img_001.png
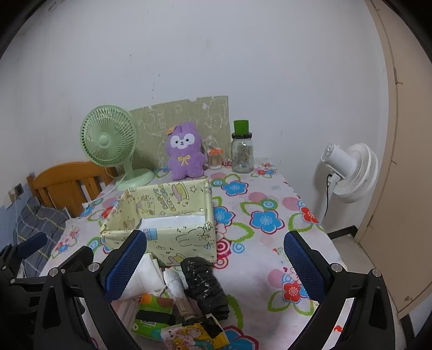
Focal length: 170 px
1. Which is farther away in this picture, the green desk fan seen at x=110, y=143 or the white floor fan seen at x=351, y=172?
Between the white floor fan seen at x=351, y=172 and the green desk fan seen at x=110, y=143, the one that lies farther from the camera is the white floor fan.
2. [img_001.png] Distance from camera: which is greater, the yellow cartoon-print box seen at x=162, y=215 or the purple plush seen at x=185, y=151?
Between the yellow cartoon-print box seen at x=162, y=215 and the purple plush seen at x=185, y=151, the more distant from the lens is the purple plush.
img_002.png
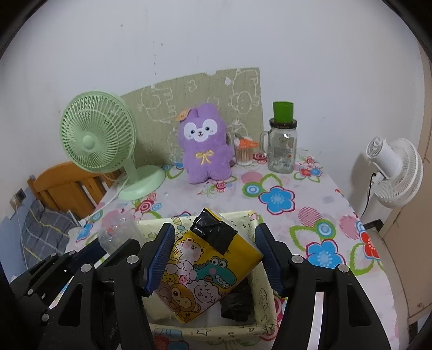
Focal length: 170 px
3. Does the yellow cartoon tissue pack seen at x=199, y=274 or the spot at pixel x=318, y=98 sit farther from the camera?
Depth comparison of the yellow cartoon tissue pack seen at x=199, y=274 and the spot at pixel x=318, y=98: the farther is the spot at pixel x=318, y=98.
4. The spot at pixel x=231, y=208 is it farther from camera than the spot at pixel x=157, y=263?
Yes.
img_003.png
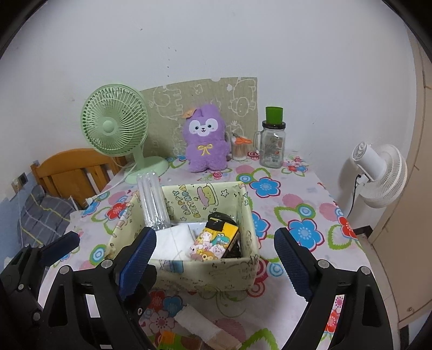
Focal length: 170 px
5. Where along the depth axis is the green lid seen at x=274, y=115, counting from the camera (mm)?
Looking through the camera, the green lid seen at x=274, y=115 is about 419 mm away.
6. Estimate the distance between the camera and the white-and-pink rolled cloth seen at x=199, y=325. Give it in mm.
The white-and-pink rolled cloth seen at x=199, y=325 is at a depth of 155 mm.
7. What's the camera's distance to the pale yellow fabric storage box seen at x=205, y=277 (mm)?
In camera coordinates, the pale yellow fabric storage box seen at x=205, y=277 has a depth of 173 mm.
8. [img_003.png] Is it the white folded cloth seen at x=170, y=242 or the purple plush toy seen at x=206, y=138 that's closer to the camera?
Between the white folded cloth seen at x=170, y=242 and the purple plush toy seen at x=206, y=138, the one closer to the camera is the white folded cloth.
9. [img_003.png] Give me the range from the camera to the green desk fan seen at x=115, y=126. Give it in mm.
The green desk fan seen at x=115, y=126 is at a depth of 354 mm.
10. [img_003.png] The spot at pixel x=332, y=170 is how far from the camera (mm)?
The camera sees the spot at pixel x=332, y=170 at a depth of 638 mm.
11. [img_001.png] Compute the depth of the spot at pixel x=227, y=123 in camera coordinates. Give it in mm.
The spot at pixel x=227, y=123 appears at a camera distance of 643 mm.
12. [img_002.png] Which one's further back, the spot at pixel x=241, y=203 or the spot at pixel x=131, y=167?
From the camera's viewpoint, the farther of the spot at pixel x=241, y=203 and the spot at pixel x=131, y=167 is the spot at pixel x=131, y=167.
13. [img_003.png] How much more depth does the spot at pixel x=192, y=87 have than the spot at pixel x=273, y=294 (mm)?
How much farther the spot at pixel x=192, y=87 is than the spot at pixel x=273, y=294 from the camera: 299 mm.
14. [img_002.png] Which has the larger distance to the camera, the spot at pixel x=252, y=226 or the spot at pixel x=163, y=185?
Between the spot at pixel x=252, y=226 and the spot at pixel x=163, y=185, the greater distance from the camera belongs to the spot at pixel x=163, y=185.
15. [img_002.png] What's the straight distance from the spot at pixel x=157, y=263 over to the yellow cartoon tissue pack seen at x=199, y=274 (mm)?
The 3D distance between the spot at pixel x=157, y=263 and the yellow cartoon tissue pack seen at x=199, y=274 comes to 29 mm.
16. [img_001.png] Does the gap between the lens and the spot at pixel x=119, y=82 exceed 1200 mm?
No.
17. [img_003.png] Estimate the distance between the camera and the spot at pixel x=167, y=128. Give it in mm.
The image puts the spot at pixel x=167, y=128 at a depth of 583 mm.
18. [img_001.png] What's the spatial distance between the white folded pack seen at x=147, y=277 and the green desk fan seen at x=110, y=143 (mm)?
The straight-line distance between the white folded pack seen at x=147, y=277 and the green desk fan seen at x=110, y=143 is 419 mm.
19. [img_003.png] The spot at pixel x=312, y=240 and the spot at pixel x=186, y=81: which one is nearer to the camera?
Depth-wise, of the spot at pixel x=312, y=240 and the spot at pixel x=186, y=81, the nearer is the spot at pixel x=312, y=240.
